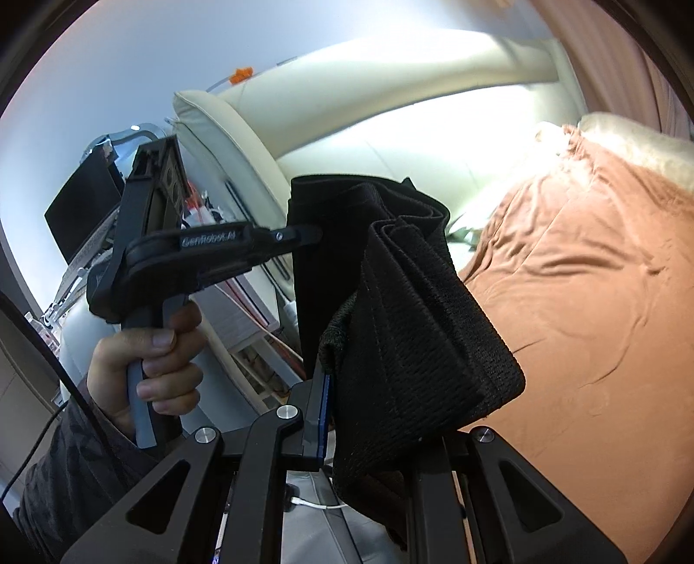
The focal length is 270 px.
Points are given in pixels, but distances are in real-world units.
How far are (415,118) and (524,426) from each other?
2.826 feet

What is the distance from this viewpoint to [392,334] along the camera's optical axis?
0.260 ft

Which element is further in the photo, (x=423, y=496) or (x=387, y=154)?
(x=387, y=154)

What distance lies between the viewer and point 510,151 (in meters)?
0.649

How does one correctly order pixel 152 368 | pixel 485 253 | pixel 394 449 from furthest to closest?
pixel 485 253 → pixel 152 368 → pixel 394 449

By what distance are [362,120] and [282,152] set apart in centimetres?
26.1

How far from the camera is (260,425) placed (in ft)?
0.235

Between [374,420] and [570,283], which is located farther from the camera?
[570,283]

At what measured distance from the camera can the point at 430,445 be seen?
0.062 meters

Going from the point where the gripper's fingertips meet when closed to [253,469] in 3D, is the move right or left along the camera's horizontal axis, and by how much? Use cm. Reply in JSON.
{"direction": "left", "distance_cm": 2.3}

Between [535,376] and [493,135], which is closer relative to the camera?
[535,376]

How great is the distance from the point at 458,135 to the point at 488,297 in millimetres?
652

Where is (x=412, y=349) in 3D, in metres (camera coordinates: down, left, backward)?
(0.015, -0.020, -0.073)

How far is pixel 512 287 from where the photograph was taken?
0.405 metres

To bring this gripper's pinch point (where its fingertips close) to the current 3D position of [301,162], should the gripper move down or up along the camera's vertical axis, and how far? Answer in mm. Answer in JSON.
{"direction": "up", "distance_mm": 405}

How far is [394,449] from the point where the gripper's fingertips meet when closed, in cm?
6.8

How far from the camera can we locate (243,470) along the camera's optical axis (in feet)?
0.176

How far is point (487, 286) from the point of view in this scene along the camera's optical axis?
0.435 meters

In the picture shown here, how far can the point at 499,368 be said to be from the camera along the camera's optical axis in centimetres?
6.3

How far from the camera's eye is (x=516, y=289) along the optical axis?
1.299 feet

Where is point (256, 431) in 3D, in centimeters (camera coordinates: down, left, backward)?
(4.0, 2.4, -6.9)

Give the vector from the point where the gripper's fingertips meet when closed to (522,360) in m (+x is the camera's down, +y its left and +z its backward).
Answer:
(0.048, -0.231, -0.154)

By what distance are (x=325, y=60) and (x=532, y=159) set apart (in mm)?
681

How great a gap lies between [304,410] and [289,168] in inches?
28.91

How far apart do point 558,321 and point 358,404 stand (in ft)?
1.255

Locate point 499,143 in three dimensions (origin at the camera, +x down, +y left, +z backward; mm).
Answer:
(-480, -506, -659)

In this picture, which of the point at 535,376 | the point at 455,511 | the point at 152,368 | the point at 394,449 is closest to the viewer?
the point at 455,511
